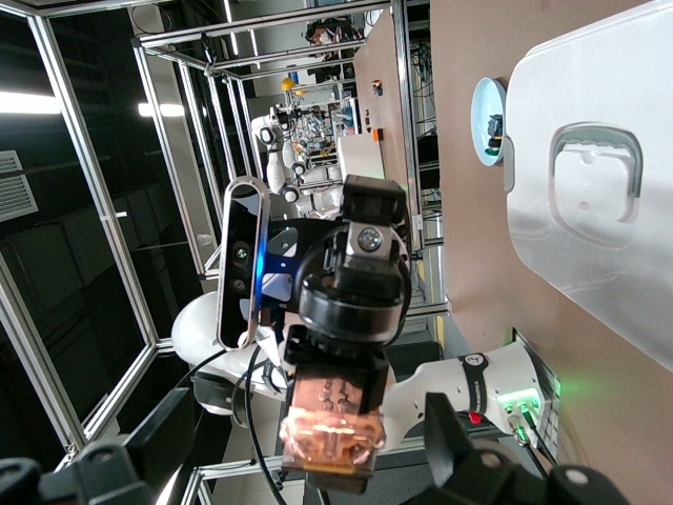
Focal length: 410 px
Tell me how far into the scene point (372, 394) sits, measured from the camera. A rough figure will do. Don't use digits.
Two hundred fifty-three millimetres
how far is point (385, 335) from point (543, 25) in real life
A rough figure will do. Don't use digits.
Six hundred sixty millimetres
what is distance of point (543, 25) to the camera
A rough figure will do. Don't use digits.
Six hundred fifty-three millimetres
